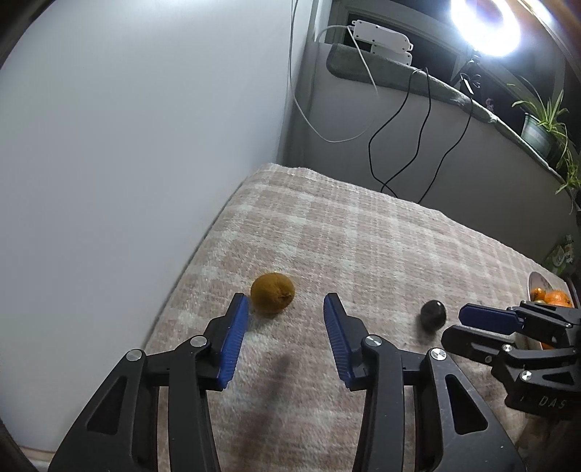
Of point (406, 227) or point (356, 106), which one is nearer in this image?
point (406, 227)

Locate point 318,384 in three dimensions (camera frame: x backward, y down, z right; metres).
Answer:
(-0.110, 0.083, 0.019)

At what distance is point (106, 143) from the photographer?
2.65 inches

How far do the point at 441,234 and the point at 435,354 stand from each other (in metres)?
0.215

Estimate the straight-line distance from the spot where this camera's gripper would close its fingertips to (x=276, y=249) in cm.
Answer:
5.5

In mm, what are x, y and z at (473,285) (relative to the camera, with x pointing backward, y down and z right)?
(-174, 48, 201)

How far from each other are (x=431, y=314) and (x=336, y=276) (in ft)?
0.268

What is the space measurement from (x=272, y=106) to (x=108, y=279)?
0.307 meters

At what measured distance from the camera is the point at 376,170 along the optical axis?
0.481 metres

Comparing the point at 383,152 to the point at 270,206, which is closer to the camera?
the point at 270,206

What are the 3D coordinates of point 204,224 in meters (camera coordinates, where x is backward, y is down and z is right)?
(-0.193, -0.016, -0.074)

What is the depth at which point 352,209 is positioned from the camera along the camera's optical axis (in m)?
0.227

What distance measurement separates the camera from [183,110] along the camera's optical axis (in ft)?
0.373

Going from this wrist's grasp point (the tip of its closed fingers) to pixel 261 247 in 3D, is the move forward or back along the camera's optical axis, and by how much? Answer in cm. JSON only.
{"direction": "forward", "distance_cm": 4.6}

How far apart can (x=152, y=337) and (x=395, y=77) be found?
555 millimetres

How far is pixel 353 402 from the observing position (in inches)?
4.03

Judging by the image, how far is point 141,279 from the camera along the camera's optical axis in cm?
11.8

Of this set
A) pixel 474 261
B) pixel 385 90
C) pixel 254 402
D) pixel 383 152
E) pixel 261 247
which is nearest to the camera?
pixel 254 402

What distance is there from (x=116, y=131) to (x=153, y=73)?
37 mm

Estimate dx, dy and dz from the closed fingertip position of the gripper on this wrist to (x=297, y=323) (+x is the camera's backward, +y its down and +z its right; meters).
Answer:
(-0.007, 0.018, 0.008)

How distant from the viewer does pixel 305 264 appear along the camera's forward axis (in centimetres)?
17.2

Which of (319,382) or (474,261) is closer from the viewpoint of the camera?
(319,382)

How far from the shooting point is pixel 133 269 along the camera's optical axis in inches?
4.31

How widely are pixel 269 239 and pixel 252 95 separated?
0.163 m

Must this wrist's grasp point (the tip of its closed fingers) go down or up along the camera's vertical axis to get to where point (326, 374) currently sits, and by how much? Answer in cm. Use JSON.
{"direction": "down", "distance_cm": 4.5}

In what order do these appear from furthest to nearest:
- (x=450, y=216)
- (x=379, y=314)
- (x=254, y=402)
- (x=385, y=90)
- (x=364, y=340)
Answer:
(x=450, y=216) → (x=385, y=90) → (x=379, y=314) → (x=254, y=402) → (x=364, y=340)

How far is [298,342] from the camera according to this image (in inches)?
5.07
